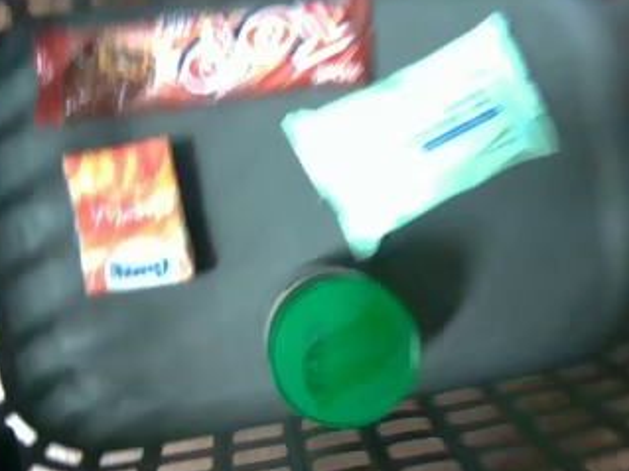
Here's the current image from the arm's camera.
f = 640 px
Question: If the green plastic lid at (342, 339) had to go to where the orange packet at (123, 176) is, what would the move be in the camera's left/right, up/down and forward/back directions?
(A) 0.107 m to the left; 0.074 m up; 0.040 m forward
(B) 0.107 m to the right; 0.074 m up; 0.040 m forward
(C) 0.107 m to the right; 0.074 m down; 0.040 m forward
(D) 0.107 m to the left; 0.074 m down; 0.040 m forward
Answer: A

Question: Is the orange packet at (123, 176) too broad to fit between fingers with a 0.02 m opening?
(A) Yes
(B) No
Answer: A

Question: Which direction, right or left, gets the red packet at (188, 58) over to the green plastic lid at (342, 339)?
(A) right
(B) left
Answer: A

Question: In the robot's view, is the red packet at (188, 58) wider than 0.03 m?
(A) Yes
(B) No
Answer: A

Question: On the screen, which way vertically is the green plastic lid at (342, 339) from the red packet at (188, 58)? Up or down?
(A) down
(B) up
Answer: A

